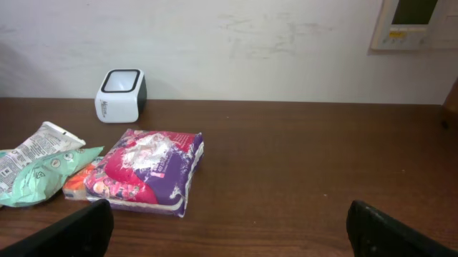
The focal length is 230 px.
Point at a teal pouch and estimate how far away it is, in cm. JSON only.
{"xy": [40, 179], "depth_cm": 28.1}
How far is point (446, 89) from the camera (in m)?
0.602
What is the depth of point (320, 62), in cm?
57.7
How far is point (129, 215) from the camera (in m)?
0.298
